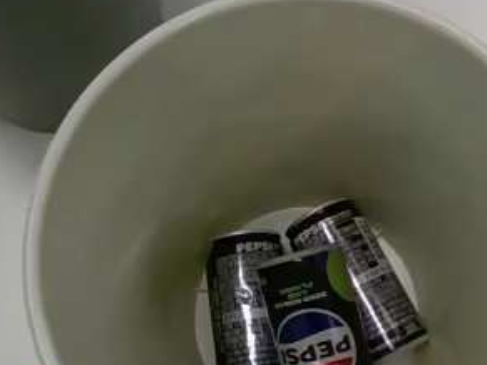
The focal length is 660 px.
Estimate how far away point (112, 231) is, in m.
0.304
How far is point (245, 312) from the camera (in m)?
0.397
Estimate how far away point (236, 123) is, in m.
0.344
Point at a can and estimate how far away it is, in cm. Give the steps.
Pixel: (313, 315)
Edges: (280, 356), (361, 335)
Size in pixels = √((361 - 280)² + (356 - 335)²) = 84 px
True size ≈ 4.7 cm
Distance from the camera = focal length × true size / size in pixels = 660 × 4.7 / 84 = 36.9 cm
